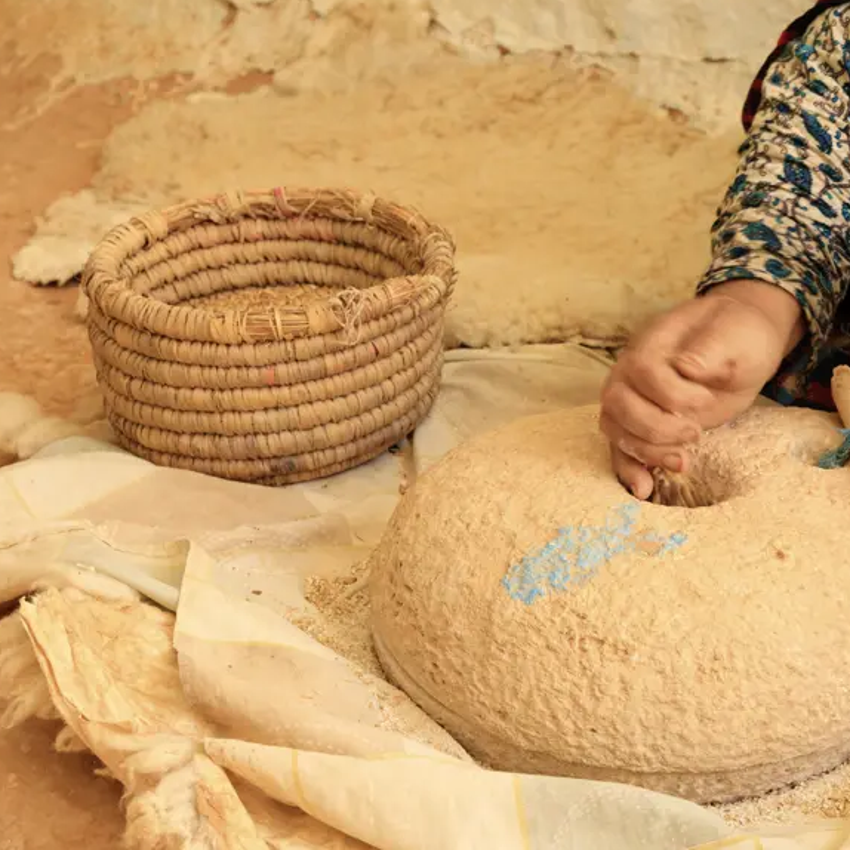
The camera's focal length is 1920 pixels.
which is deeper pixel 308,322 or the grinding stone
Answer:
pixel 308,322
If I'm looking through this camera, how far away is the palm fiber basket near 268,332 in meters? Leave out the unit.
Answer:
1.56
please estimate depth for pixel 144,659
(Unit: meters) Leave out the unit.
Answer:
1.35
